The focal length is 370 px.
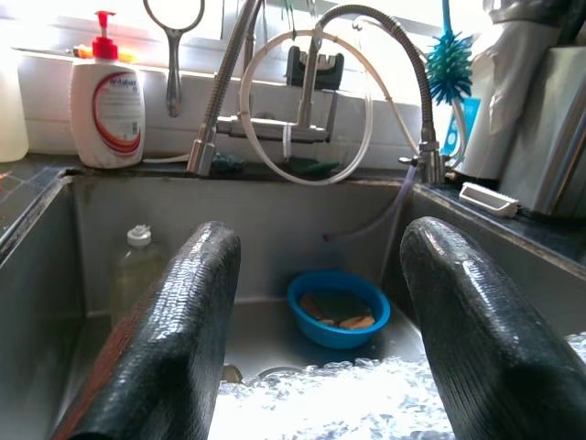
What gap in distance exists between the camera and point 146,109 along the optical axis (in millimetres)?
522

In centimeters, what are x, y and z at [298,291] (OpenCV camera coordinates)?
(0.4, 12.3, 61.0)

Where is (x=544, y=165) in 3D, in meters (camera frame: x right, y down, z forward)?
(0.346, -0.074, 0.505)

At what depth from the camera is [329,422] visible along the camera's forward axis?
0.135 metres

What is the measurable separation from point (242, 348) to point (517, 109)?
21.24 inches

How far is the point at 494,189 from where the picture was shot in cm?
58.9

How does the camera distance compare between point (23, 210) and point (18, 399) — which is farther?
point (23, 210)

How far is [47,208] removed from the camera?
364 mm

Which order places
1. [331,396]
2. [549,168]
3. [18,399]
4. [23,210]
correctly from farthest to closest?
[549,168]
[23,210]
[18,399]
[331,396]

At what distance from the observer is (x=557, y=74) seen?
0.495m

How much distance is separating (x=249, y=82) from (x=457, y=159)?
1.013ft

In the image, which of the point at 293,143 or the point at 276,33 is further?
the point at 293,143

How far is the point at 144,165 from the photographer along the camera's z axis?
1.680 ft

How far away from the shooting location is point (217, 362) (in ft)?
0.243

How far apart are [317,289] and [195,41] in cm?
45.1

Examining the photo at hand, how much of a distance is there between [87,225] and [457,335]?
0.520 m

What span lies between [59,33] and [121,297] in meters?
0.381

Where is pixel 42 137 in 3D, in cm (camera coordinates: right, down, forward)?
(-34.4, -11.0, 48.9)

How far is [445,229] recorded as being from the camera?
92 mm

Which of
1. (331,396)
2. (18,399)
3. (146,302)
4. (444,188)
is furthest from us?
(444,188)

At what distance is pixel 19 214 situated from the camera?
329 millimetres

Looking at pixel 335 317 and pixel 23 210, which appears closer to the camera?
pixel 23 210

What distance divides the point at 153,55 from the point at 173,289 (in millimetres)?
564
